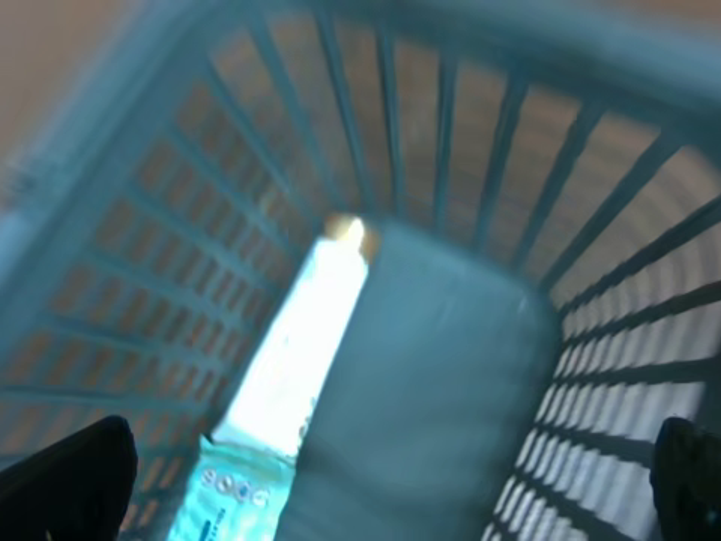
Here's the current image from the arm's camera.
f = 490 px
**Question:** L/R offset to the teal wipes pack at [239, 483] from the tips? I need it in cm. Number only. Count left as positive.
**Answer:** 12.0

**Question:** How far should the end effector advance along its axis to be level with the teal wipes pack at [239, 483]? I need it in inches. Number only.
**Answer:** 8.2

